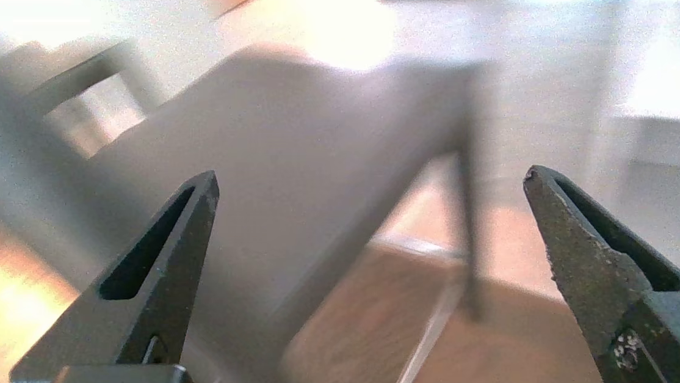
Point 426,244 — depth? A rough figure will do.

38 inches

I need to know if point 159,27 is closer than 120 inches to the camera.

Yes

Quick sanity check: point 390,284 more than 20 inches out from the camera?

Yes

